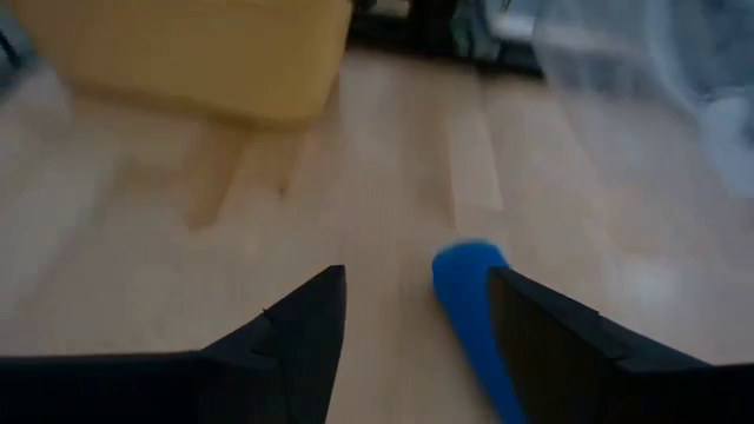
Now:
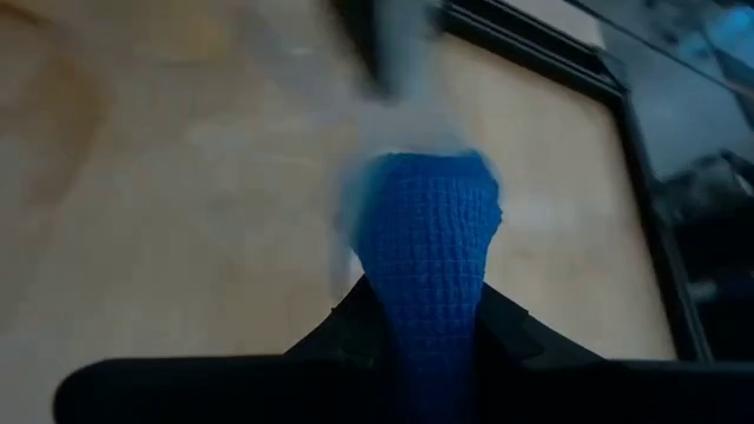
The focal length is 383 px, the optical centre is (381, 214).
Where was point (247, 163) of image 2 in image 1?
[350, 188]
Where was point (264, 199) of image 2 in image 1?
[367, 214]
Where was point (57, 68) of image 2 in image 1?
[208, 140]
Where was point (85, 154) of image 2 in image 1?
[228, 192]
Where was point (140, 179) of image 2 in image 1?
[267, 206]
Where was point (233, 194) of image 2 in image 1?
[341, 212]
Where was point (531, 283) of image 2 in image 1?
[657, 276]
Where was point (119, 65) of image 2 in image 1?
[249, 132]
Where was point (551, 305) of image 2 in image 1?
[690, 298]
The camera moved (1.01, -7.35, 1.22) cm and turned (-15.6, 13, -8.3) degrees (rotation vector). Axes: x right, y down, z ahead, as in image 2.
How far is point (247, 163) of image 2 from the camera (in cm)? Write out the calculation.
Same point in image 1: (350, 188)
Lens distortion: small
Without the rotation = (350, 188) rotated by (15.6, -13, 8.3) degrees = (267, 63)
Disparity in y = 63 - 163 = -100 px
Pixels from centre = 63 - 214 = -151 px
Depth = (focal length * move down - pixels from centre * move ahead) / disparity = (383 * (-7.35) - (-151) * 1.22) / (-100) = (-2815.05 - (-184.22)) / (-100) = -2630.83 / (-100) = 26.3 cm
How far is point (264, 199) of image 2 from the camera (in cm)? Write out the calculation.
Same point in image 1: (367, 214)
Lens distortion: small
Without the rotation = (367, 214) rotated by (15.6, -13, 8.3) degrees = (283, 96)
Disparity in y = 96 - 199 = -103 px
Pixels from centre = 96 - 214 = -118 px
Depth = (focal length * move down - pixels from centre * move ahead) / disparity = (383 * (-7.35) - (-118) * 1.22) / (-103) = (-2815.05 - (-143.96)) / (-103) = -2671.09 / (-103) = 25.9 cm
